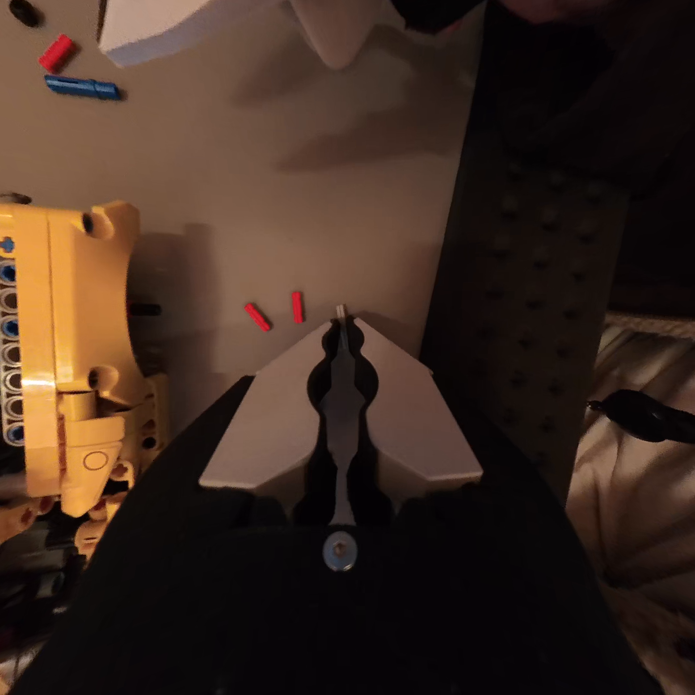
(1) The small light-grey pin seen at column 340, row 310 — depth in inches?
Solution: 6.0
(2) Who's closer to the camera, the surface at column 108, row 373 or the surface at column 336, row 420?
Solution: surface at column 108, row 373
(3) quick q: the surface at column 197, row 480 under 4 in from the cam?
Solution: yes
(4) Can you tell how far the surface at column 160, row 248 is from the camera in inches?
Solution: 5.2
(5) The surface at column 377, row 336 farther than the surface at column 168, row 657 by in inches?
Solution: 3.0
